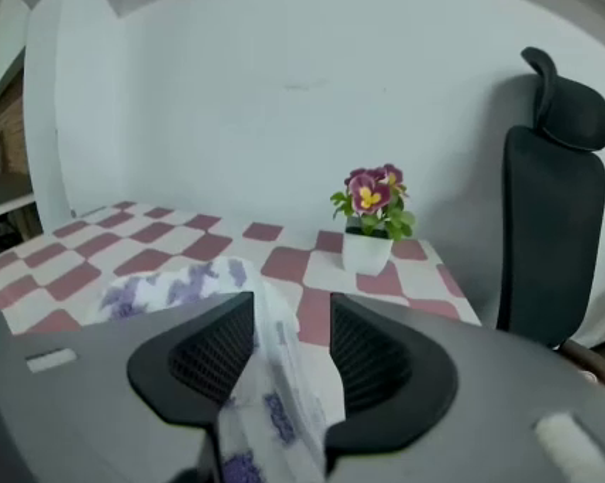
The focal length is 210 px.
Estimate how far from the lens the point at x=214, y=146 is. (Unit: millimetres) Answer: The depth is 441 mm.
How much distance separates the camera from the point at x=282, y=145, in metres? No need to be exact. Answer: About 0.42 m from the camera.
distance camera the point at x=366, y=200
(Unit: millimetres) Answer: Its depth is about 257 mm.
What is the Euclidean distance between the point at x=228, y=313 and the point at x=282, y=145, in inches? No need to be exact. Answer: Around 16 in, point to point.
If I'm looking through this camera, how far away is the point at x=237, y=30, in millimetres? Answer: Approximately 302 mm.
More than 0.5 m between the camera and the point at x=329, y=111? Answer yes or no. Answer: No.
